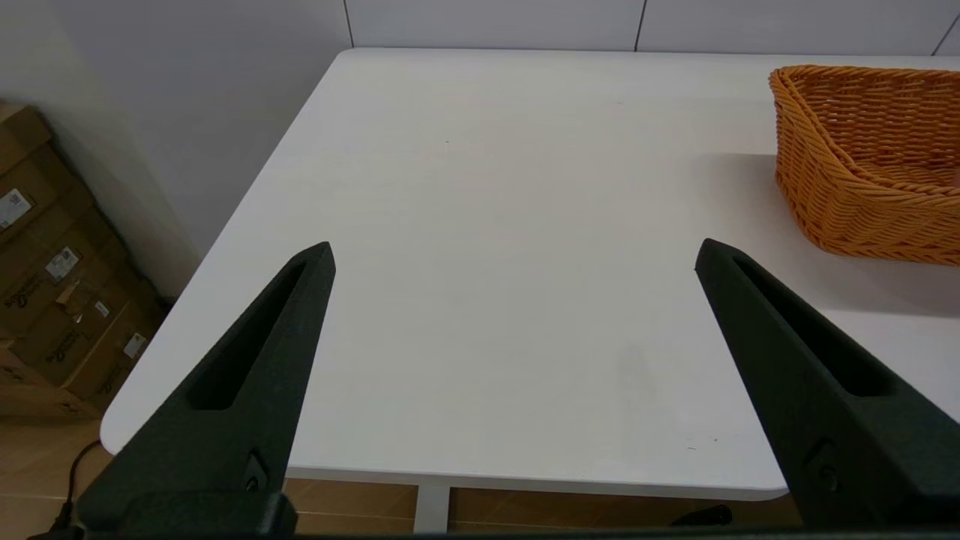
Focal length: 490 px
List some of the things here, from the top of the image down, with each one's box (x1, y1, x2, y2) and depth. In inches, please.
- brown wicker basket: [770, 65, 960, 266]; 18.0 in
- brown cardboard box: [0, 146, 79, 244]; 30.0 in
- brown cardboard box: [0, 184, 93, 291]; 29.7 in
- brown cardboard box: [0, 209, 125, 337]; 34.7 in

